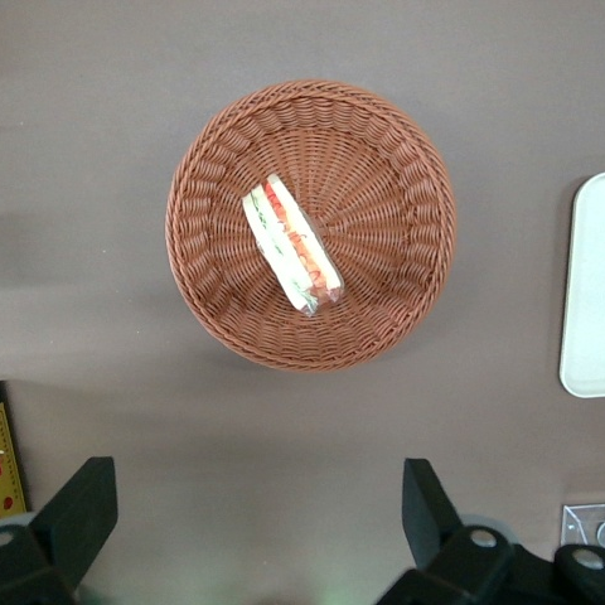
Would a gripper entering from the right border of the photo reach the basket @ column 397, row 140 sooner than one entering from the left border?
yes
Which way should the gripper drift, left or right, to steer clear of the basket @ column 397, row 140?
left
